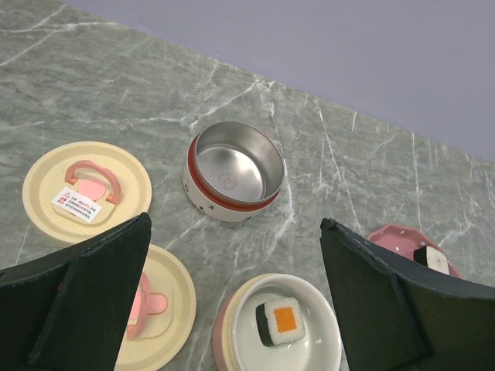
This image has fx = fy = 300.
Operator: Seen from the camera, in which direction would pushing the steel-lined tier @ [236, 166] sideways never bring it nearer to the pink-and-white lunch box tier @ [317, 352]: right or left?
[a] right
[b] left
Robot: b
Operator: If I stand where the camera is, which way do I move my hand to go from the pink-and-white lunch box tier @ [317, 352] to the steel-lined tier @ [236, 166], right or left?
[a] left
[b] right
Robot: a
